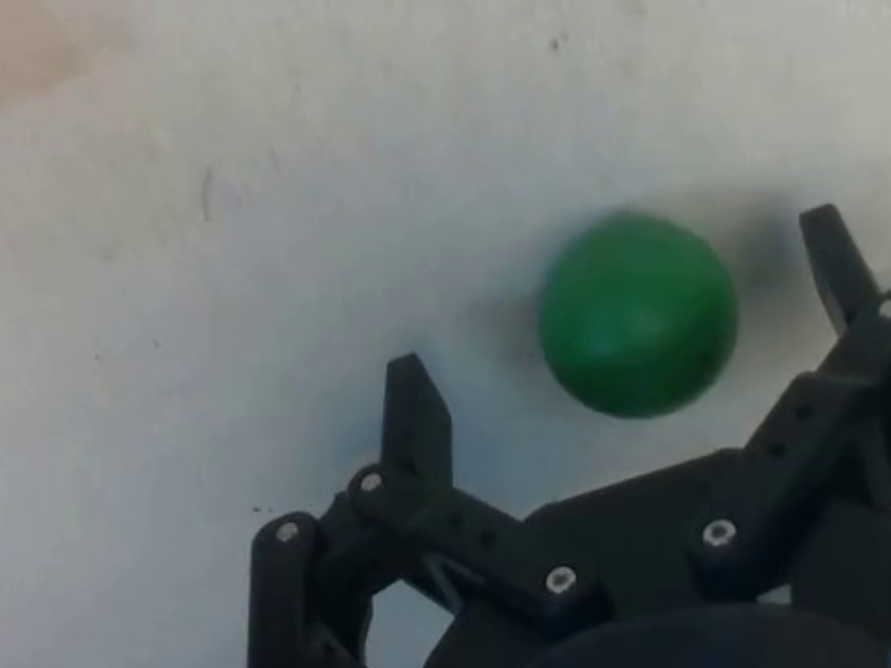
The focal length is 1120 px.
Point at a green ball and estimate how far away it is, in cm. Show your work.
Pixel: (636, 322)
Opposite edges: (593, 407), (682, 229)
Apparent size = √((682 - 593)² + (407 - 229)²) = 199 px
Actual size ≈ 4.1 cm
Distance = focal length · actual size / apparent size = 1120 · 4.1 / 199 = 23.1 cm
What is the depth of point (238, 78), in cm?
22.6
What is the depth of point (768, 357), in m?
0.28
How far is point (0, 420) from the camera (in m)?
0.29
